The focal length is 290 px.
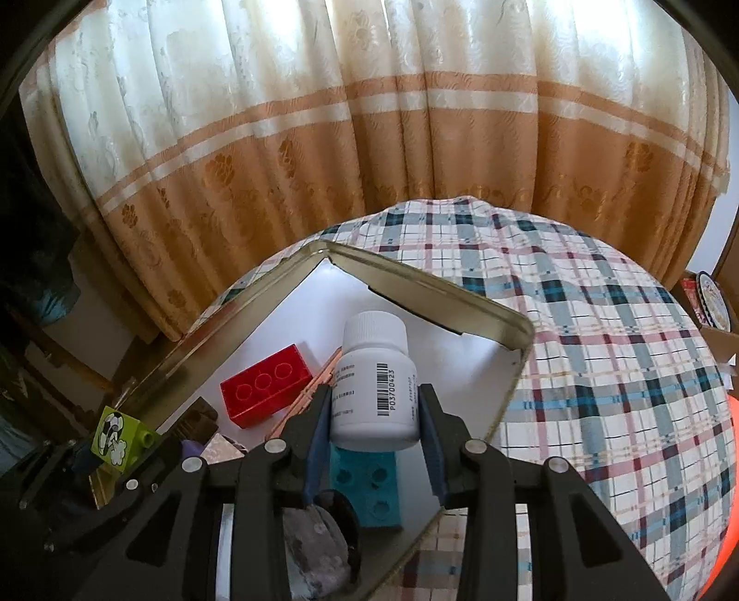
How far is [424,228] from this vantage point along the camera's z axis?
30.0 centimetres

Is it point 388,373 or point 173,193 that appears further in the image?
point 173,193

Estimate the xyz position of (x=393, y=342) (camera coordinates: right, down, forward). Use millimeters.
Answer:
(9, 10, 118)

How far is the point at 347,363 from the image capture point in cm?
11.1

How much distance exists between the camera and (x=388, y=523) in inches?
3.82

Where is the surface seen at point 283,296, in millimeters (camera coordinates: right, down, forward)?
(-78, -20, 243)

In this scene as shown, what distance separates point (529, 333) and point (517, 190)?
384mm

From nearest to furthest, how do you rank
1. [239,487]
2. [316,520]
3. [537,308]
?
[239,487], [316,520], [537,308]

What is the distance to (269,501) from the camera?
0.056 metres

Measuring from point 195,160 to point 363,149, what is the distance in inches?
14.15

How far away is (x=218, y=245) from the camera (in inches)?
26.23

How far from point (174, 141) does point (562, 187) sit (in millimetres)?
820

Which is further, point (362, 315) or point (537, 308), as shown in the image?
point (537, 308)

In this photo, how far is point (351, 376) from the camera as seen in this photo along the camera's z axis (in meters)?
0.106

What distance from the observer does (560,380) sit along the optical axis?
0.557ft

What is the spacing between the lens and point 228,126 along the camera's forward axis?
1.486 ft

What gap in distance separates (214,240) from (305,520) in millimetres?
748
